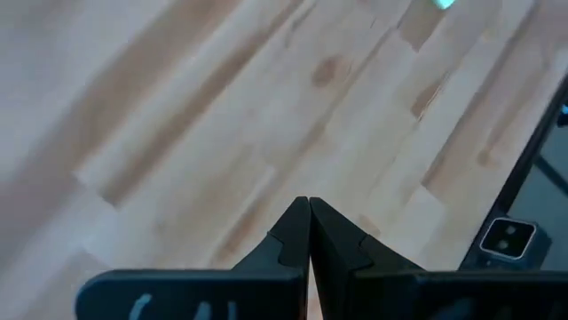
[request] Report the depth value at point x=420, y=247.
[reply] 31.0 cm
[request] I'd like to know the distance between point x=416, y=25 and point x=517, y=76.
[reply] 15.5 cm
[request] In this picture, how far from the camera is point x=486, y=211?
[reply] 33.4 cm
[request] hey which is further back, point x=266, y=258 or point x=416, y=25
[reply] Point x=416, y=25
